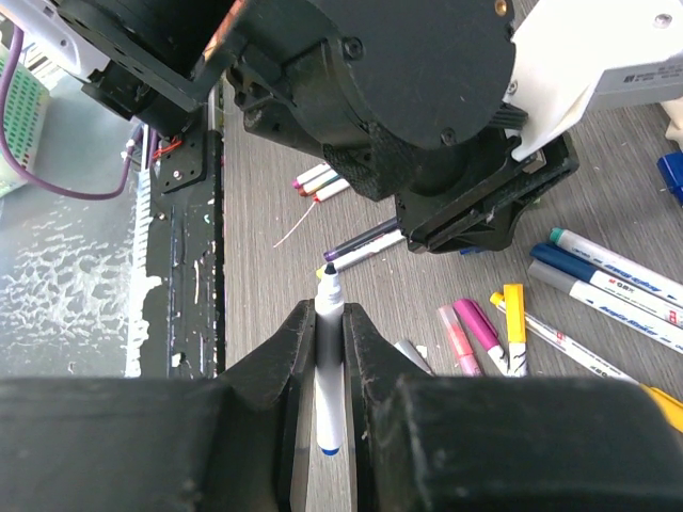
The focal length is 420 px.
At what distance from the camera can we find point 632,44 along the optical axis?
5.88 inches

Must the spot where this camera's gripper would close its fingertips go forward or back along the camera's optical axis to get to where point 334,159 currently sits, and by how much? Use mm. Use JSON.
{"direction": "forward", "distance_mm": 19}

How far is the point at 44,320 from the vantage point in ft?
1.811

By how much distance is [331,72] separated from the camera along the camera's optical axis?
0.116 m

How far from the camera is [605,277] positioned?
0.271m

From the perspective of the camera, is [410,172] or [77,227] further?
[77,227]

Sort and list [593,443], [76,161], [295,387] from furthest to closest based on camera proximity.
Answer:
[76,161], [295,387], [593,443]

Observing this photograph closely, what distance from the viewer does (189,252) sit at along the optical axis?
0.468 meters

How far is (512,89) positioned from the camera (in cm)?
19.4

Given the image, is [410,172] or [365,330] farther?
[410,172]

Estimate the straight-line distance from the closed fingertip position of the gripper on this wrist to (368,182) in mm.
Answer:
48

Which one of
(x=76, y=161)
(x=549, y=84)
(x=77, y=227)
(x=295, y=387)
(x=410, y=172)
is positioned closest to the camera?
(x=295, y=387)

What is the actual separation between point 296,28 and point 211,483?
0.110 metres

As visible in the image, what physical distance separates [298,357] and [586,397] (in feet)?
0.219

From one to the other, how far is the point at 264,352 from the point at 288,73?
0.315 feet

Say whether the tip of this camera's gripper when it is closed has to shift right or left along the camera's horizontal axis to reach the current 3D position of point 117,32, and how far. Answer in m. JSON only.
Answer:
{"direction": "left", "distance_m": 0.069}

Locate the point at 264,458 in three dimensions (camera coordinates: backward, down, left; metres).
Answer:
(-0.056, 0.027, 0.010)

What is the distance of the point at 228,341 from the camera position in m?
0.408

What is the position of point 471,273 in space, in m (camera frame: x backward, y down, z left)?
(-0.321, 0.010, -0.104)

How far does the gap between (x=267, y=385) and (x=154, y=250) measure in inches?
18.33

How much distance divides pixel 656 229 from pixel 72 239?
655 millimetres

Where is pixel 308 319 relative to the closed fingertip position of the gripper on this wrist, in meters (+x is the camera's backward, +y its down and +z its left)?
(0.026, -0.001, 0.006)

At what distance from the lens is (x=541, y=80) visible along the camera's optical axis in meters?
0.178

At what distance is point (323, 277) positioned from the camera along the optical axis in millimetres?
133

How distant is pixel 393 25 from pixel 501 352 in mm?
243

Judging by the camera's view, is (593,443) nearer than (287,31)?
Yes

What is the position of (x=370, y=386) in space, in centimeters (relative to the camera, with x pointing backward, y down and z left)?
(-7.2, 2.2, -0.6)
